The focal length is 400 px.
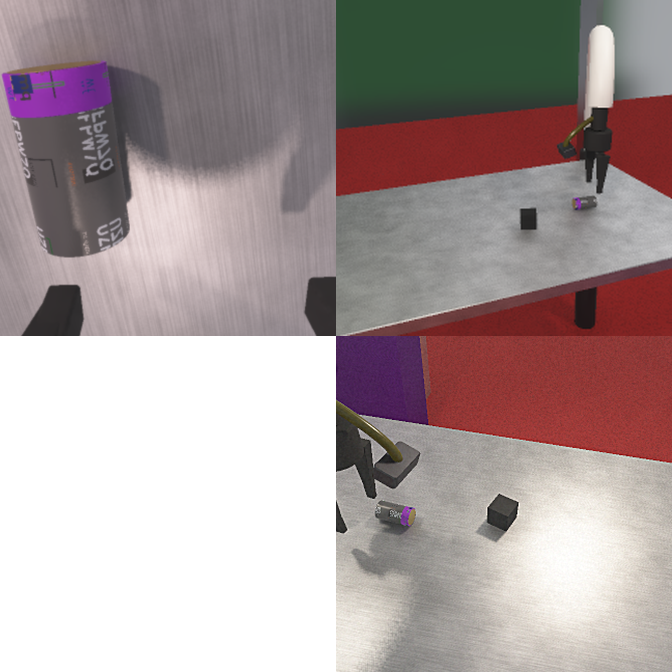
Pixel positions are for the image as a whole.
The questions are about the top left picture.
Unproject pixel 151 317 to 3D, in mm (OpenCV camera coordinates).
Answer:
(-8, 68, 182)

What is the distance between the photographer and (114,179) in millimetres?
135

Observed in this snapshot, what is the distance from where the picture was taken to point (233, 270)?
0.176 metres

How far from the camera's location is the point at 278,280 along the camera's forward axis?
17.8 cm

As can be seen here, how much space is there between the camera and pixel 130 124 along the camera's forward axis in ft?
0.503

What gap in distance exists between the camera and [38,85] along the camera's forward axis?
0.379ft

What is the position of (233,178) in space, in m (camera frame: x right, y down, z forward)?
(0.026, 0.004, 0.162)

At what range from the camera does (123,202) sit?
0.141 m

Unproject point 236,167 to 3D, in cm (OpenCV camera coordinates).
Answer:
(2.7, 0.0, 16.0)

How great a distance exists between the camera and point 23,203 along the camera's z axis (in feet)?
0.533

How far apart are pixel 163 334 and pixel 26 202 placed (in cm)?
8.7

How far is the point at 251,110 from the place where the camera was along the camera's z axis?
15.3 centimetres

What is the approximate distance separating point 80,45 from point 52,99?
0.117 feet

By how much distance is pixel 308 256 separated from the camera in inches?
6.87
